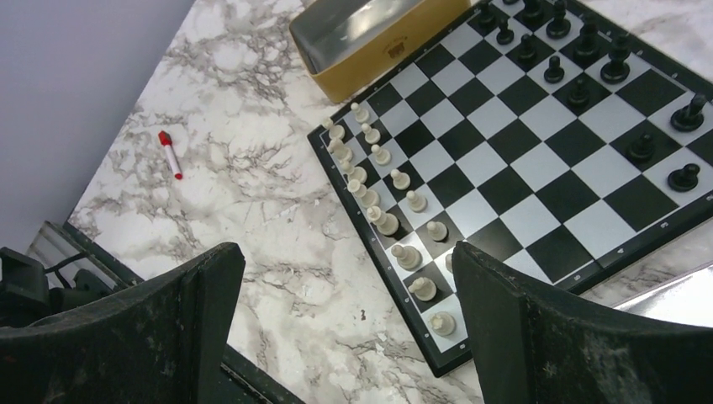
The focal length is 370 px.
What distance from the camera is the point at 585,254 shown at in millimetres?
256

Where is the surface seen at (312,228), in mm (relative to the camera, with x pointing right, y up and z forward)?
(-49, -26, 390)

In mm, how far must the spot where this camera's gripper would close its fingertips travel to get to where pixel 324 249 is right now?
228

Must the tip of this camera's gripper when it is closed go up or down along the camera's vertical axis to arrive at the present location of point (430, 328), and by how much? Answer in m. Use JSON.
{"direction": "down", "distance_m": 0.078}

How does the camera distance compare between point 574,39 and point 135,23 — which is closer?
point 574,39

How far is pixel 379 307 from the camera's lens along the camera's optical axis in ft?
1.072

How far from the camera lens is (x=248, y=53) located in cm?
55.6

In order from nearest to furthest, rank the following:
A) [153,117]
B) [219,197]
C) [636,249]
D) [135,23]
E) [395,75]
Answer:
[636,249] → [395,75] → [219,197] → [153,117] → [135,23]

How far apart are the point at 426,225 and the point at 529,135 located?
113mm

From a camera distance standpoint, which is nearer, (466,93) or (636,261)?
(636,261)

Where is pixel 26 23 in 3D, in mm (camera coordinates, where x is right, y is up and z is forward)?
(-514, 280, 561)

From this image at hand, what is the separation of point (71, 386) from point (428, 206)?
0.283m

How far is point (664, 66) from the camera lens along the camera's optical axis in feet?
0.901

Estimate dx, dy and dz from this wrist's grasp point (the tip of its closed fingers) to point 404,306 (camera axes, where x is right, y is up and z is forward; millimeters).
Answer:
(43, -66, 152)

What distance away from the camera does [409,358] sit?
0.988 ft

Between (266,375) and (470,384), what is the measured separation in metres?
0.195

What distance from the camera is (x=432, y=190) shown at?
0.324m

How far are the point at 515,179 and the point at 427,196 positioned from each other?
2.90 inches

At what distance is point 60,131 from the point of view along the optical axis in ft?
2.069

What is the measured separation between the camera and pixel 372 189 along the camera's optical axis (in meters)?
0.352

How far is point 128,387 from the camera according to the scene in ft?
0.248

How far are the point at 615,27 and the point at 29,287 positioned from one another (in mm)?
624

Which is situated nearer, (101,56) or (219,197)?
(219,197)

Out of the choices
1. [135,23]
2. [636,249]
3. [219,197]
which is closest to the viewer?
[636,249]

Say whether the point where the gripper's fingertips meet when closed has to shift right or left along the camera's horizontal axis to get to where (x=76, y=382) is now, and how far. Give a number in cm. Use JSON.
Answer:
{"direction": "left", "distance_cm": 4.4}

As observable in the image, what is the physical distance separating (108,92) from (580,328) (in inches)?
32.42

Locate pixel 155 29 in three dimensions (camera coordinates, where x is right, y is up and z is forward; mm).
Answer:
(-398, 341, 706)
